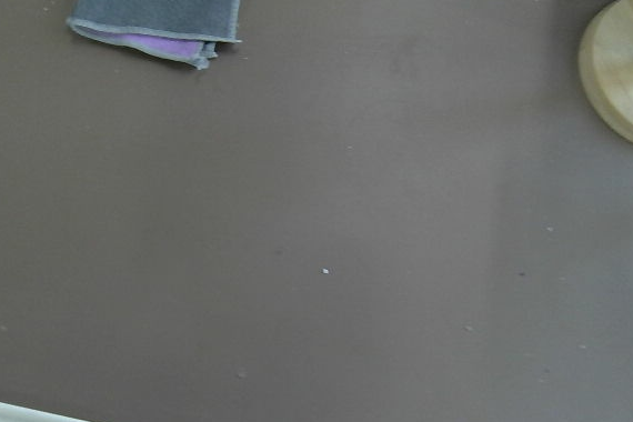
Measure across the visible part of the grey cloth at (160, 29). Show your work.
Real size ~ 12.9 cm
Edge pixels: (73, 29), (235, 29)
Apparent size = 235 - 73 = 162 px
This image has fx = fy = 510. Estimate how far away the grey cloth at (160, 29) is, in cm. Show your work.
Depth = focal length * real size / apparent size = 510 * 12.9 / 162 = 40.6 cm
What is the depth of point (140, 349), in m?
0.367
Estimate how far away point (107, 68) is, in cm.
41.6
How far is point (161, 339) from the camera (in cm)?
36.9
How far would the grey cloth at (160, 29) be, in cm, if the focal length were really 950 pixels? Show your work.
Depth = focal length * real size / apparent size = 950 * 12.9 / 162 = 75.6 cm
